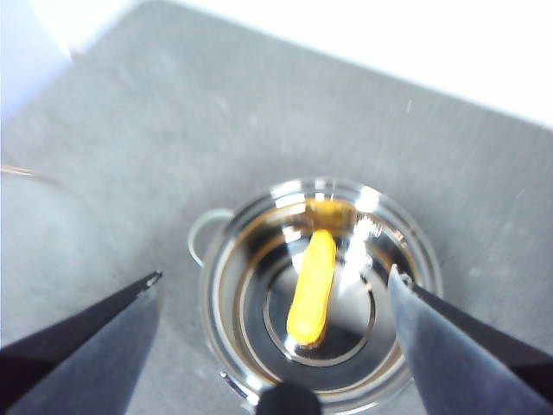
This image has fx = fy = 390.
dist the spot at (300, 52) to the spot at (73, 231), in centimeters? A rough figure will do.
50cm.
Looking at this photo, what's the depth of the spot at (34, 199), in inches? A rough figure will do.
25in.
